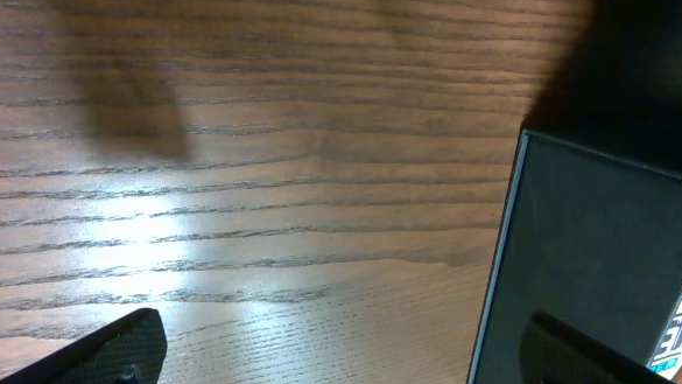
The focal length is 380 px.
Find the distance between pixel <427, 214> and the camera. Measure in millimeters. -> Roughly 181 mm from the viewpoint.
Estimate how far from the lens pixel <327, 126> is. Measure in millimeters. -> Maybe 147 mm.
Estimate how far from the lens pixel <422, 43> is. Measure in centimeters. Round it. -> About 15 cm.
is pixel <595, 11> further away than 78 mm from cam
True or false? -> True.
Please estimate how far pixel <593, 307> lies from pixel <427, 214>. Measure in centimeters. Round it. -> Somewhere around 8 cm.
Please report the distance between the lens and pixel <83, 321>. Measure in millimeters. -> It's about 144 mm away.
